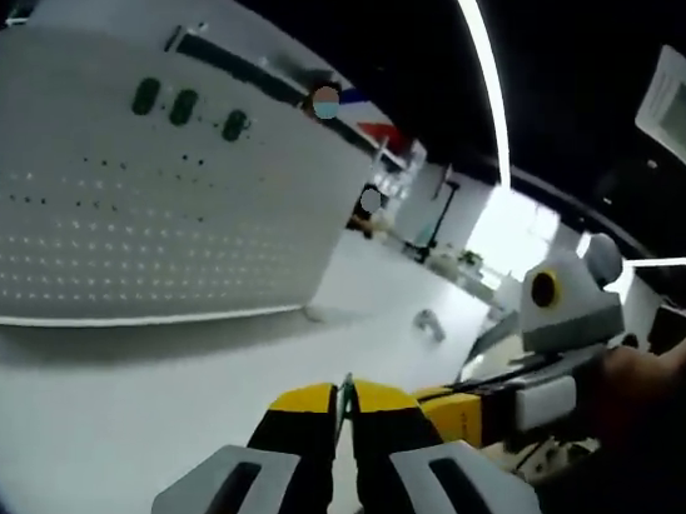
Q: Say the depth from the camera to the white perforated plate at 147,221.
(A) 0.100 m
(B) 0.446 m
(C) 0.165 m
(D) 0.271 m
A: (D)
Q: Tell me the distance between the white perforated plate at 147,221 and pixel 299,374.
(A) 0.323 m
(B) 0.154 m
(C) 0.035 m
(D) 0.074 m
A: (A)
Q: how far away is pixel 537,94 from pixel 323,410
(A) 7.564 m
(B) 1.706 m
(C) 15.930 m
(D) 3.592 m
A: (D)
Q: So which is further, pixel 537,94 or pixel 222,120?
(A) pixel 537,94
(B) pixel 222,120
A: (A)
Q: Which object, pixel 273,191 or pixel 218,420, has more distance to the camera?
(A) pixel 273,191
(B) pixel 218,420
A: (A)
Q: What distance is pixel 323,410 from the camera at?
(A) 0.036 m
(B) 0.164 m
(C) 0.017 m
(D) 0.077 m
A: (D)
